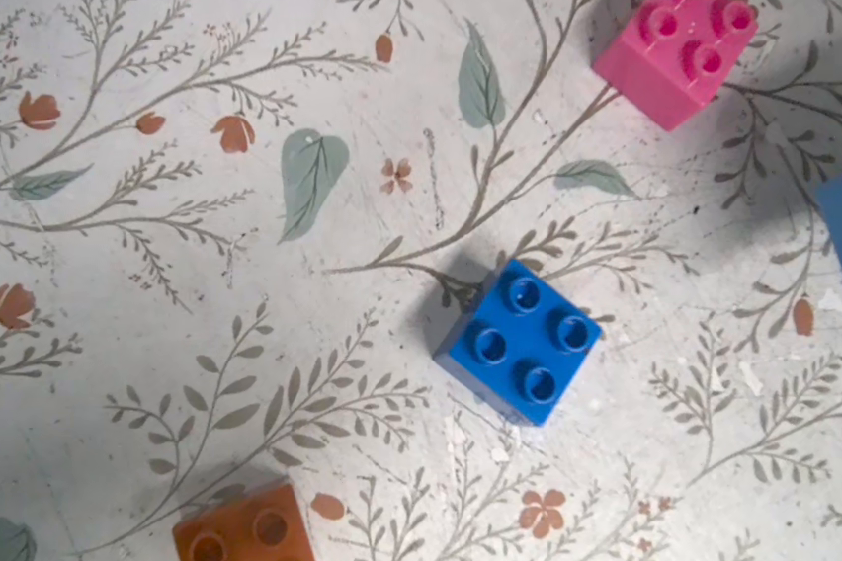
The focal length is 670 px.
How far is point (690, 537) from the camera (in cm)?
19.6
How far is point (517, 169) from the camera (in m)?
0.204
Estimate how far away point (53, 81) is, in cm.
19.2
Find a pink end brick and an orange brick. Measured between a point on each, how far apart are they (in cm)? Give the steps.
Pink end brick: pixel (669, 59), depth ≈ 19.2 cm
Orange brick: pixel (247, 557), depth ≈ 16.5 cm
Gap in the image plane ≈ 17.2 cm
Depth gap = 19.2 - 16.5 = 2.7 cm
Distance = √(gap in the image plane² + depth gap²) = √(17.2² + 2.7²) = 17.4 cm
